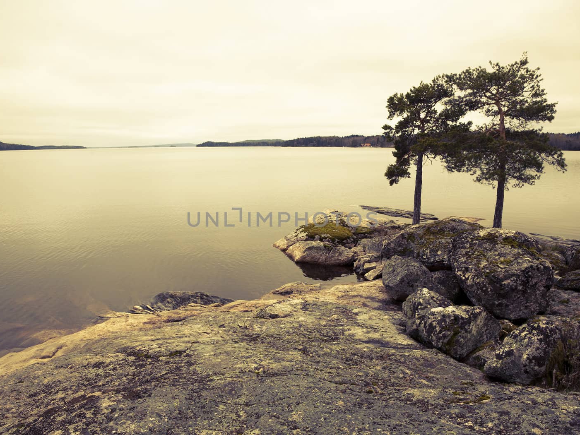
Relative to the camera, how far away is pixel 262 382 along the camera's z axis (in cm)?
656

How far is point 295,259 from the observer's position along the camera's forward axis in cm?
2673

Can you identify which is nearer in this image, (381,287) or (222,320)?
(222,320)

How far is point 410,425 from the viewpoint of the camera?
4987 millimetres

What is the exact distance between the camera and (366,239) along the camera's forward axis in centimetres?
3053

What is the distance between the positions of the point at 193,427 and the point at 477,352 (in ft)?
25.1

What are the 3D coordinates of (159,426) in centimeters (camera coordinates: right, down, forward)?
(-220, 351, 509)

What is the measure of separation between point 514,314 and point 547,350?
164 inches

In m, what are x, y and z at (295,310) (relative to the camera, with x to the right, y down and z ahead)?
(0.22, 3.71, 12.21)

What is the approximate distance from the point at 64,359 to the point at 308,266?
61.1 feet

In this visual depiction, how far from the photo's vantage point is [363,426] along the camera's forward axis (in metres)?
4.94

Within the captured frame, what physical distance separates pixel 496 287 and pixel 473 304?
3.61 ft

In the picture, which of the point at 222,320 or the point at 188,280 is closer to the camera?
the point at 222,320

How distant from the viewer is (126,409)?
5520mm

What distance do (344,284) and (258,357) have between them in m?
12.7

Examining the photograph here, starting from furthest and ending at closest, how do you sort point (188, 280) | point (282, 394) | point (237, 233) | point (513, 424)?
point (237, 233), point (188, 280), point (282, 394), point (513, 424)

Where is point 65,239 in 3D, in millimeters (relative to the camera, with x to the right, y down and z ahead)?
(-23804, 2385, 31799)

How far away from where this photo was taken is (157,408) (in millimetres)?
5556

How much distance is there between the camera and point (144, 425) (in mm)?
5106

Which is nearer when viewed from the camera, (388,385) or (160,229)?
(388,385)

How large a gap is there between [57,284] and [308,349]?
67.9ft

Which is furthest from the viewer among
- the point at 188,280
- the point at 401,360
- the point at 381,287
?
the point at 188,280

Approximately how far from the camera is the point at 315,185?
3157 inches
